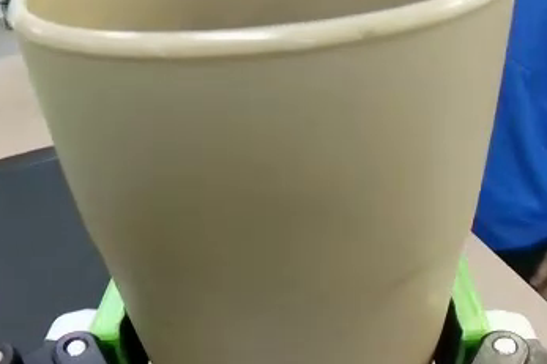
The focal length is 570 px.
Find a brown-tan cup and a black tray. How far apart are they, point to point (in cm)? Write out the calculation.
Brown-tan cup: at (267, 90), depth ≈ 5.8 cm
Black tray: at (7, 259), depth ≈ 52.7 cm
Gap in the image plane ≈ 32.3 cm
Depth gap = 52.7 − 5.8 = 46.9 cm
Distance = √(gap in the image plane² + depth gap²) = √(32.3² + 46.9²) = 56.9 cm
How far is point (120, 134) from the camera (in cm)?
6.4
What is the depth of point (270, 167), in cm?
6.3
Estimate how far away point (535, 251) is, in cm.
68.8
